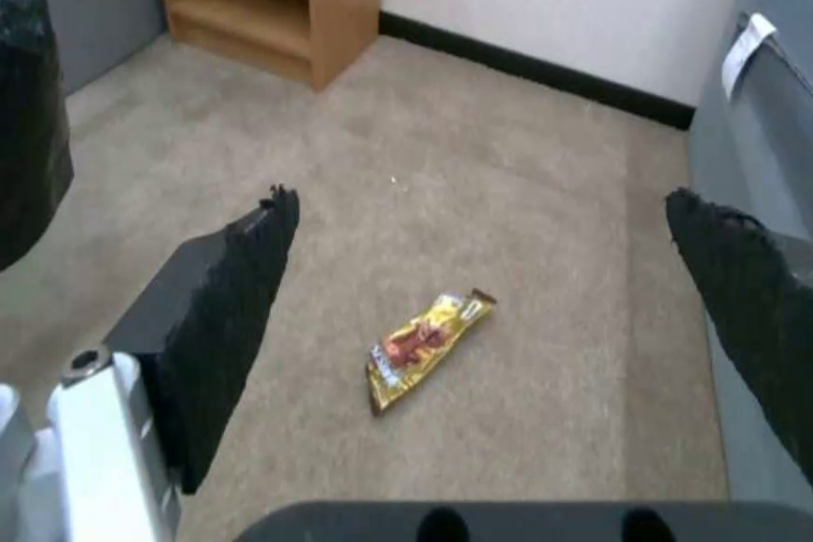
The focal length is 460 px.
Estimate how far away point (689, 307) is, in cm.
72.1
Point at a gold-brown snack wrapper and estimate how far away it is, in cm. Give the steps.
Pixel: (425, 346)
Opposite edges: (369, 389), (478, 290)
Size in the image = √((478 − 369)² + (389 − 290)²) = 147 px
Actual size ≈ 19.2 cm
Depth = focal length × actual size / size in the image = 460 × 19.2 / 147 = 60.1 cm
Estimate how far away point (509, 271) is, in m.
0.72
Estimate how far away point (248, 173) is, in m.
0.80
